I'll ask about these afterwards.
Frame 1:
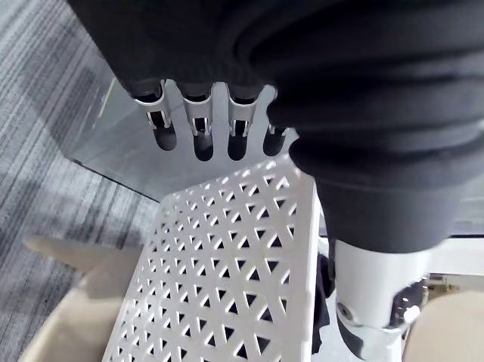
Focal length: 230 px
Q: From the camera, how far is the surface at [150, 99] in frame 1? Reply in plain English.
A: The range from the camera to the surface at [150, 99] in frame 1 is 12.2 cm.
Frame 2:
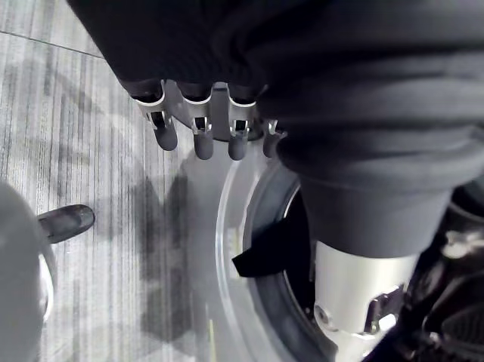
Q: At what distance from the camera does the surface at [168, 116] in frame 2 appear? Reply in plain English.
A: The estimated depth of the surface at [168, 116] in frame 2 from the camera is 15.0 cm.
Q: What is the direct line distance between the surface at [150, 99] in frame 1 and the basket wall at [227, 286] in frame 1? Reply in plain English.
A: Measured in 3D, the distance from the surface at [150, 99] in frame 1 to the basket wall at [227, 286] in frame 1 is 14.1 cm.
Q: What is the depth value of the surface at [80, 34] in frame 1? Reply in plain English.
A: The estimated depth of the surface at [80, 34] in frame 1 from the camera is 53.8 cm.
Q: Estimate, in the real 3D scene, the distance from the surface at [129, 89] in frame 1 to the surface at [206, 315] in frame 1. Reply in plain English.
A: From the surface at [129, 89] in frame 1 to the surface at [206, 315] in frame 1 it is 16.8 cm.
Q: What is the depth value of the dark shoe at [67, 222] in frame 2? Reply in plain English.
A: The depth of the dark shoe at [67, 222] in frame 2 is 42.7 cm.
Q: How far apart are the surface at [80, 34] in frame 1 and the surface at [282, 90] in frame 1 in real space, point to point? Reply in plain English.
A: The actual distance between the surface at [80, 34] in frame 1 and the surface at [282, 90] in frame 1 is close to 71.3 cm.
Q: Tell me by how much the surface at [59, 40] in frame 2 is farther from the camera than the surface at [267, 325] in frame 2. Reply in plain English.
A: The offset in depth of the surface at [59, 40] in frame 2 relative to the surface at [267, 325] in frame 2 is 20.0 cm.
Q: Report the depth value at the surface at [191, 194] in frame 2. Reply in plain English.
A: The estimated depth of the surface at [191, 194] in frame 2 from the camera is 62.4 cm.
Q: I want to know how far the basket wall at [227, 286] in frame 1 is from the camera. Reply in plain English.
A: The basket wall at [227, 286] in frame 1 lies at roughly 17.7 cm from the camera.
